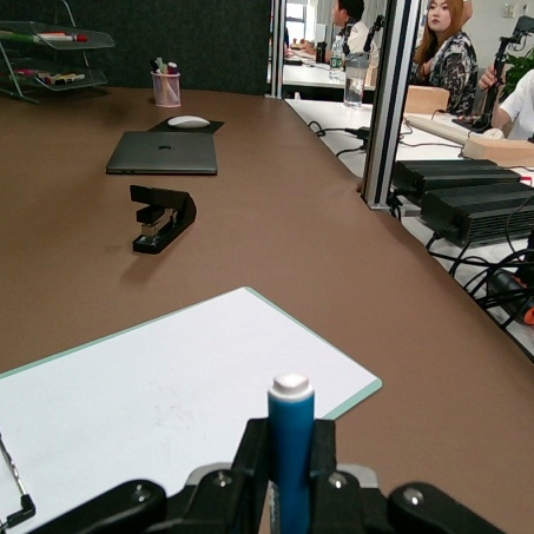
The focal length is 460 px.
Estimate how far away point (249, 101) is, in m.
1.723
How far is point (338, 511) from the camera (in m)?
0.106
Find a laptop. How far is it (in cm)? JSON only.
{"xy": [157, 152], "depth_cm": 99.2}
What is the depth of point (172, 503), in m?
0.116
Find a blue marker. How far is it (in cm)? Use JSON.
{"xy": [290, 394], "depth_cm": 14.5}
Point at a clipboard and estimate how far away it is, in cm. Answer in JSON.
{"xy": [151, 402], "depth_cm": 38.4}
